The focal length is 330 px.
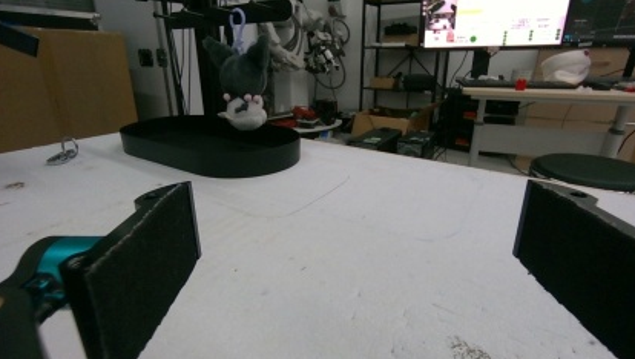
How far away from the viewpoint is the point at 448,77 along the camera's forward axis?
301.1cm

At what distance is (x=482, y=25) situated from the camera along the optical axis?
1503 mm

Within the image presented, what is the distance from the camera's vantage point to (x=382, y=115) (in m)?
2.780

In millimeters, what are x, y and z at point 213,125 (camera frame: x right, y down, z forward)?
(-180, -95, 581)

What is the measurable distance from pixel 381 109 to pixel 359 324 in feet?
9.517

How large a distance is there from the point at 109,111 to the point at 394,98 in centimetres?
242.1

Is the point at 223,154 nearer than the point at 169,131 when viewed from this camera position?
Yes

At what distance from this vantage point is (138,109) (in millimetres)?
2521

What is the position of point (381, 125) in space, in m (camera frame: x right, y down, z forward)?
(0.506, -0.432, 2.643)

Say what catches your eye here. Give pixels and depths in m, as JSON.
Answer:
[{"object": "desk", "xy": [548, 92], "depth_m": 1.213}, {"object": "lit monitor", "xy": [494, 20], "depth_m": 1.477}]

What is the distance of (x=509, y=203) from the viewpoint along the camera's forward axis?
0.319 m

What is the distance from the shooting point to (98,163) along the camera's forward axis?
0.445 m

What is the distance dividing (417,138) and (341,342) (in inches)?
69.03

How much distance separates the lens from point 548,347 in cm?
16.3

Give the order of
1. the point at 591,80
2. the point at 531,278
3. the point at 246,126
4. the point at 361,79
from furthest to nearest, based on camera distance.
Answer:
1. the point at 361,79
2. the point at 591,80
3. the point at 246,126
4. the point at 531,278

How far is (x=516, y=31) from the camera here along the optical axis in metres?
1.460

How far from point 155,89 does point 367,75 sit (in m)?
2.014

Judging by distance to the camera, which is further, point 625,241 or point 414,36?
point 414,36
